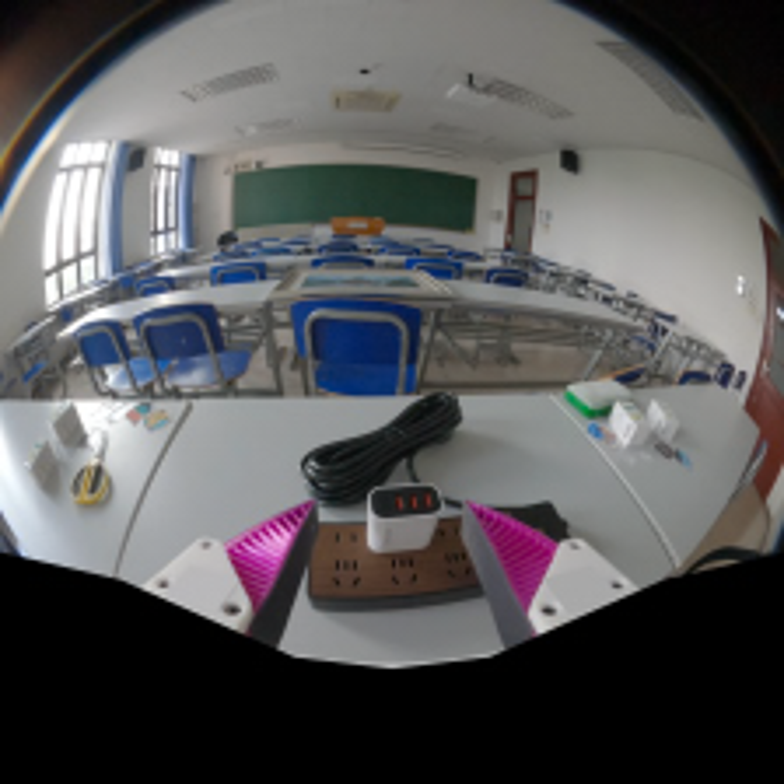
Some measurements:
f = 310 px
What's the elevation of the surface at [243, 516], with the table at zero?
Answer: roughly 0 inches
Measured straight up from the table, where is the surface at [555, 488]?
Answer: roughly 0 inches
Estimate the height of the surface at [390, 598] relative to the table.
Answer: roughly 1 inch
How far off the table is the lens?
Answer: roughly 10 inches
